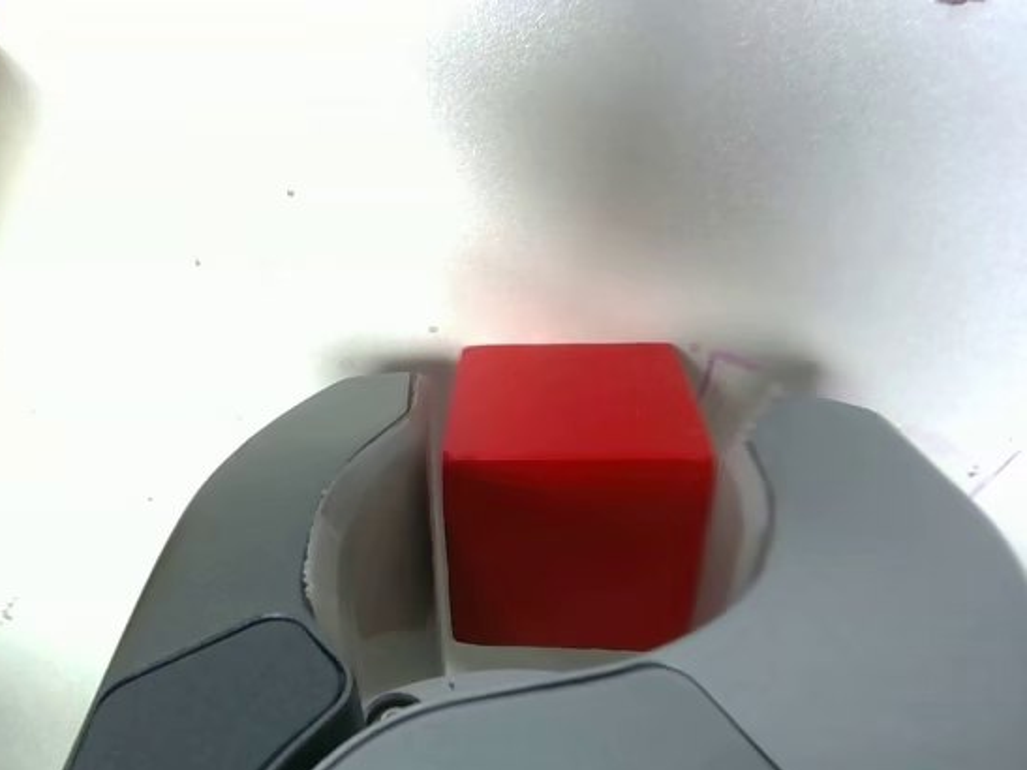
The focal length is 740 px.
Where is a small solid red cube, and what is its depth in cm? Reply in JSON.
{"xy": [579, 494], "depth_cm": 10.4}
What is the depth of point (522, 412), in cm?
11.5
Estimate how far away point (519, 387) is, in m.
0.12
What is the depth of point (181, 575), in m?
0.08
